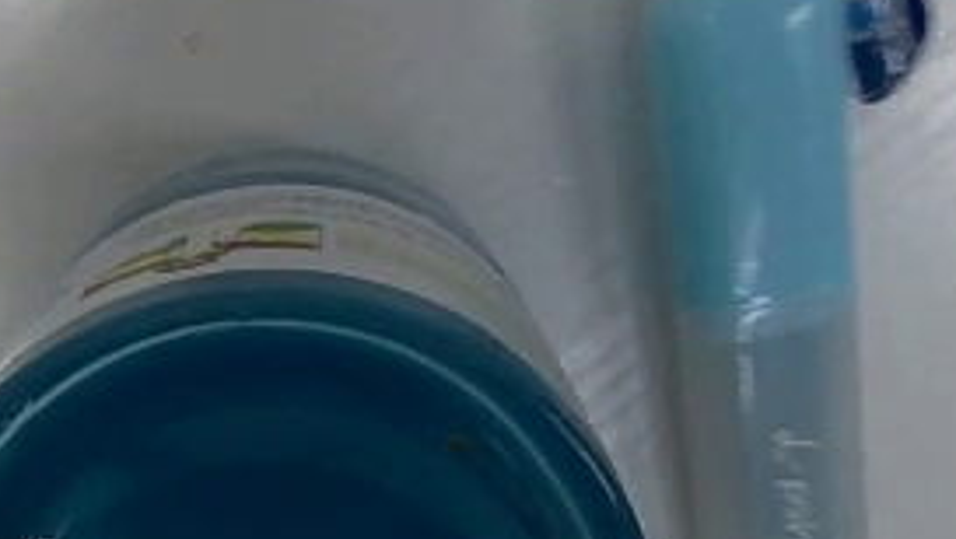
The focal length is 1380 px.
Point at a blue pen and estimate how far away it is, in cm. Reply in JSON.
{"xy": [751, 29], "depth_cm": 16.2}
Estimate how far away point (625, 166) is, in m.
0.18
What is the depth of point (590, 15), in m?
0.18
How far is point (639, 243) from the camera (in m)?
0.19
